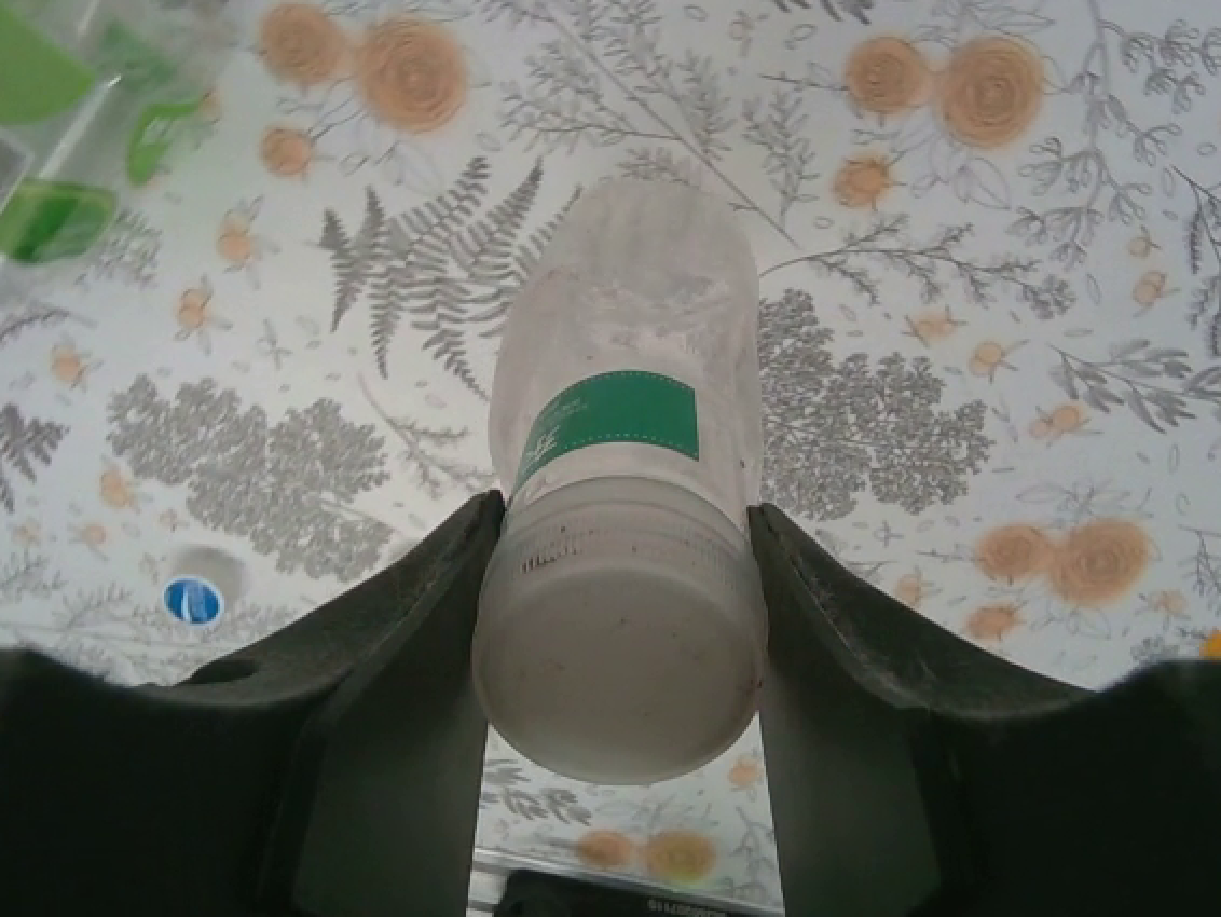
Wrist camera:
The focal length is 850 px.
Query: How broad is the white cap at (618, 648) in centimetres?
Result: 3.8 cm.
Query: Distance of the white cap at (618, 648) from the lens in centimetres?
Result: 10.9 cm.
